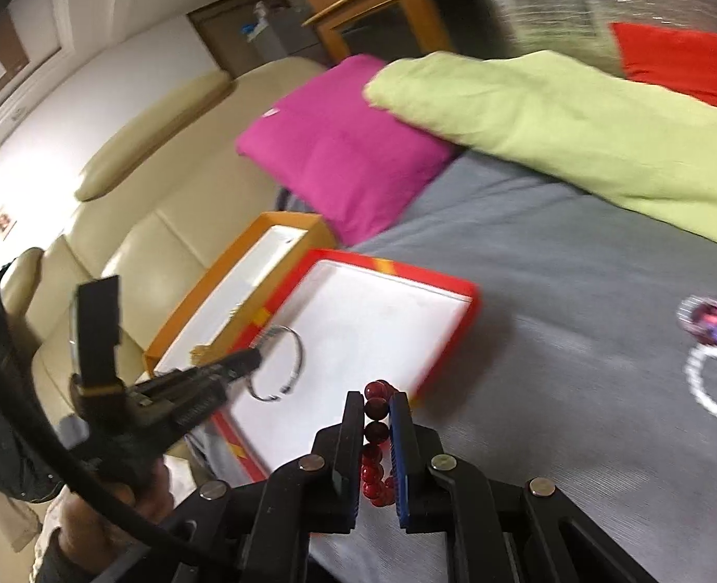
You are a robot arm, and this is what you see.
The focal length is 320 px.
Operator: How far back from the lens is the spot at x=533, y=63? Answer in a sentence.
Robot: Measured from the camera, the spot at x=533, y=63 is 44.1 cm away.
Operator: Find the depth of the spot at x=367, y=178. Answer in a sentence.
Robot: From where the picture was taken, the spot at x=367, y=178 is about 46.4 cm away.
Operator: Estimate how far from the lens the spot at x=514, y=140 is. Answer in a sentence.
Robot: The picture puts the spot at x=514, y=140 at a depth of 34.6 cm.
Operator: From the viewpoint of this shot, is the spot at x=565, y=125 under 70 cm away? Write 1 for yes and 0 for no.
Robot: 1
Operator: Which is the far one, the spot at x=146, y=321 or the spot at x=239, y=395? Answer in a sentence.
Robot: Of the spot at x=146, y=321 and the spot at x=239, y=395, the one with the larger depth is the spot at x=146, y=321.
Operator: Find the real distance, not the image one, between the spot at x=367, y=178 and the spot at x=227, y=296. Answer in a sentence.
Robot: The direct distance between the spot at x=367, y=178 and the spot at x=227, y=296 works out to 30.6 cm.
